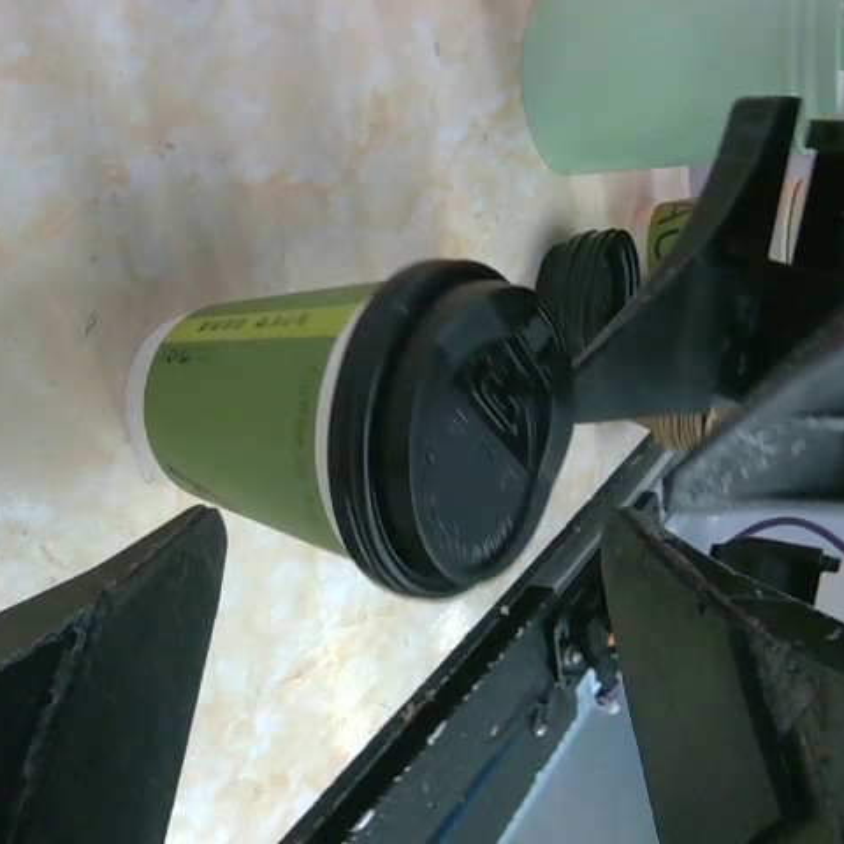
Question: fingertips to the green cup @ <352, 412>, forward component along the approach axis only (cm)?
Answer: roughly 2.7 cm

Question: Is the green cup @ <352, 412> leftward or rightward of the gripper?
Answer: left

